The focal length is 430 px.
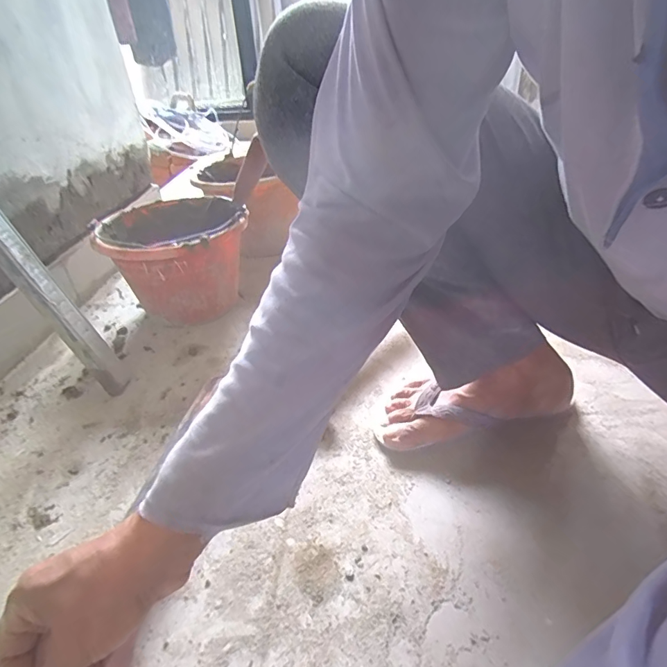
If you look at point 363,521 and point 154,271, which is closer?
point 363,521

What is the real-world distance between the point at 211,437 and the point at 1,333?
552 mm

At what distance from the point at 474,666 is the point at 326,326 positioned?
0.29m

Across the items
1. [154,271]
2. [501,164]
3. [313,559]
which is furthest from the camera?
[154,271]

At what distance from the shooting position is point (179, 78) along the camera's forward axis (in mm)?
2365

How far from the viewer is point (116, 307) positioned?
799mm

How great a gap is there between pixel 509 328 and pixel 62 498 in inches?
19.97

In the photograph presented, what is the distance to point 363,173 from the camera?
0.25 m

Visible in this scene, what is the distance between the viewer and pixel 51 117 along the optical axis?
75.8 cm

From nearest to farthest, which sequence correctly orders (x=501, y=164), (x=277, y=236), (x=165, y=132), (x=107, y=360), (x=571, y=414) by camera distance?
(x=501, y=164), (x=571, y=414), (x=107, y=360), (x=277, y=236), (x=165, y=132)

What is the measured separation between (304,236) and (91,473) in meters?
0.40

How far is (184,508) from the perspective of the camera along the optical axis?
0.846 ft

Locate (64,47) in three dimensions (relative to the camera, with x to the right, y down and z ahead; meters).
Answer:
(-0.494, -0.525, 0.792)

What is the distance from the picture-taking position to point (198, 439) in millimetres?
268

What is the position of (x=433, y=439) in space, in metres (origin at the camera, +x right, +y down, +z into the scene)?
(0.113, 0.120, 0.485)

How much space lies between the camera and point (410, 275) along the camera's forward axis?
0.29 metres

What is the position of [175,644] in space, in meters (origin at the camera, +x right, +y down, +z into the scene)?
(-0.129, 0.252, 0.350)

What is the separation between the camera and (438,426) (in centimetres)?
48.2

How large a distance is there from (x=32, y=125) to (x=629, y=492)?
0.98m

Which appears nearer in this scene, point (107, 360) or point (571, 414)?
point (571, 414)

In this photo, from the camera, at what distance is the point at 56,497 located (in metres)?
0.47

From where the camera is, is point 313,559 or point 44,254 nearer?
point 313,559

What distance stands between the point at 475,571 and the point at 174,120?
2.01 metres
